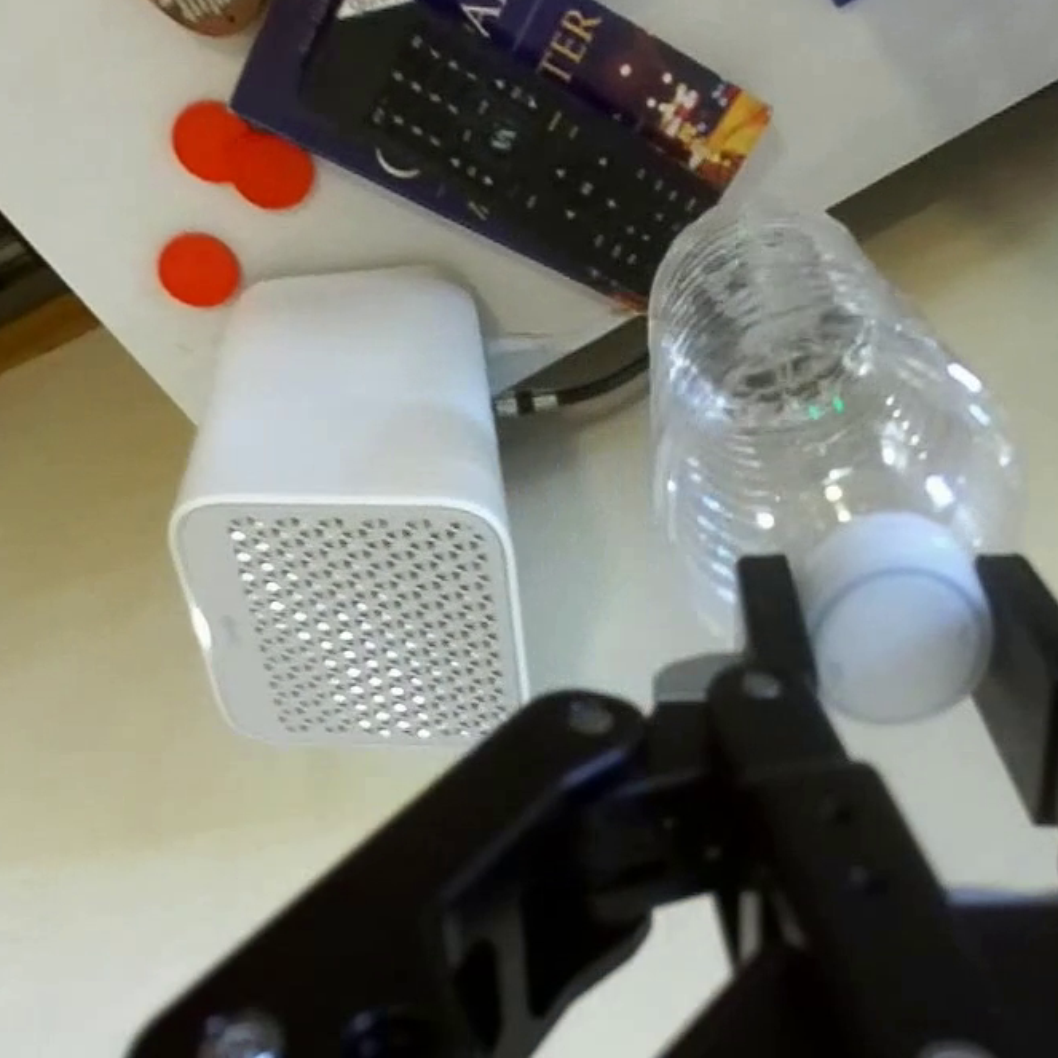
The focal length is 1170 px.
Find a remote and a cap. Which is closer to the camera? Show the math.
Remote: pixel (420, 90), depth ≈ 43.2 cm
Cap: pixel (896, 605), depth ≈ 16.0 cm
Compare the depths: 16.0 < 43.2
Closer: cap
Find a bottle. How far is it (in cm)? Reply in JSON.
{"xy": [838, 457], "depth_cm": 19.5}
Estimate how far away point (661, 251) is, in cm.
48.5
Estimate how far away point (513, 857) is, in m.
0.099
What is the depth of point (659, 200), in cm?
47.5
